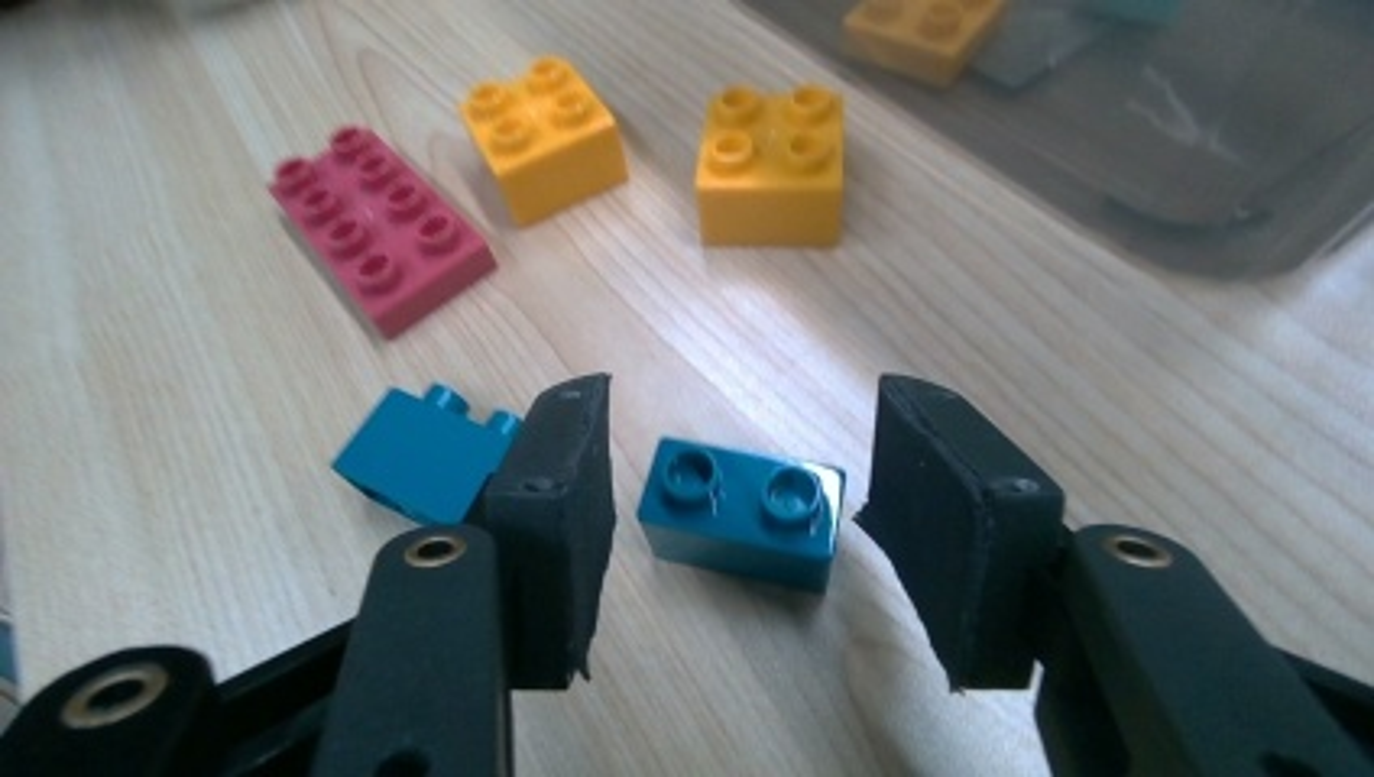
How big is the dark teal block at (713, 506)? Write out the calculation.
Physical size ≈ 3.1 cm
Opposite edges: (645, 493), (833, 531)
Size in pixels = sqrt((833 - 645)^2 + (531 - 493)^2) = 192 px
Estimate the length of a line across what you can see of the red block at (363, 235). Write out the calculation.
Physical size ≈ 3.0 cm
Opposite edges: (325, 267), (425, 185)
Size in pixels = sqrt((425 - 325)^2 + (267 - 185)^2) = 129 px
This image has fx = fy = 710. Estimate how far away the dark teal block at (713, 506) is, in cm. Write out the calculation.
Distance = focal length * physical size / size in pixels = 710 * 3.1 / 192 = 11.5 cm
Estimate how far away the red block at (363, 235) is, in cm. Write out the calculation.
Distance = focal length * physical size / size in pixels = 710 * 3.0 / 129 = 16.5 cm
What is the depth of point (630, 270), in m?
0.17
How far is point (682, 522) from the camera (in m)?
0.11
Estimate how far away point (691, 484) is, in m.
0.12
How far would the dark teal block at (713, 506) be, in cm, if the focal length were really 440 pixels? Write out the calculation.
Distance = focal length * physical size / size in pixels = 440 * 3.1 / 192 = 7.1 cm
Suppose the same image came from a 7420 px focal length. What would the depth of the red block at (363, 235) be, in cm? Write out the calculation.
Distance = focal length * physical size / size in pixels = 7420 * 3.0 / 129 = 172.6 cm
